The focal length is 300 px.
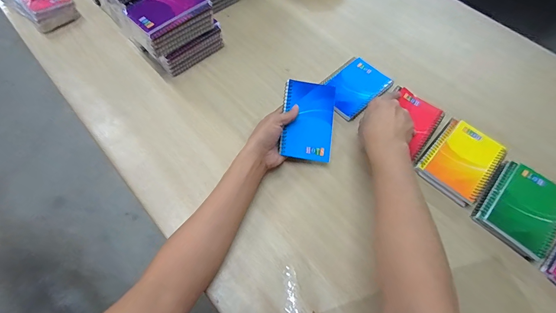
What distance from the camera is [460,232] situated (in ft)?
1.629

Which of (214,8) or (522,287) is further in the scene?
(214,8)

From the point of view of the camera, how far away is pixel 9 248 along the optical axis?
1.369m

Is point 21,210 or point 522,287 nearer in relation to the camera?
point 522,287

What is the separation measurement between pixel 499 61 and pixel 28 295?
5.847 ft

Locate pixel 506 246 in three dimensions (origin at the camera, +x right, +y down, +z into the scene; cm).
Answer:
(33.7, 13.3, 48.8)

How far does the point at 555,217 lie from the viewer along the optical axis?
498mm

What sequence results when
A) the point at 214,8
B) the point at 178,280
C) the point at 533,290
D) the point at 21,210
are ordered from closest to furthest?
the point at 178,280, the point at 533,290, the point at 214,8, the point at 21,210

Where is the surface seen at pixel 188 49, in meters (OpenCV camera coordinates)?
(-0.175, -0.208, 0.563)

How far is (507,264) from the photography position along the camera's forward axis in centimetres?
47.1

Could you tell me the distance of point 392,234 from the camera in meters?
0.329

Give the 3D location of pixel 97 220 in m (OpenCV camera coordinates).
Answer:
(-0.838, 0.295, 1.330)

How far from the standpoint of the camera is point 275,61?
2.010ft

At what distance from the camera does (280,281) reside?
0.425 meters

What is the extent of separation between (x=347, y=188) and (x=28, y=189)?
5.954 ft

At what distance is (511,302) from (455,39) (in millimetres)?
521

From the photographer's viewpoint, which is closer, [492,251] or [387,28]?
[492,251]

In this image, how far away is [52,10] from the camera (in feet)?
1.955

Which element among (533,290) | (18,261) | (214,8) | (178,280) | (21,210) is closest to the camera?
(178,280)

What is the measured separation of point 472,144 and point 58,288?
1.491m

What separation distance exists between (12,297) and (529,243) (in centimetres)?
174.0

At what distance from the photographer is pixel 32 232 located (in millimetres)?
1410

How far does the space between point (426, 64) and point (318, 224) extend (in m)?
0.456
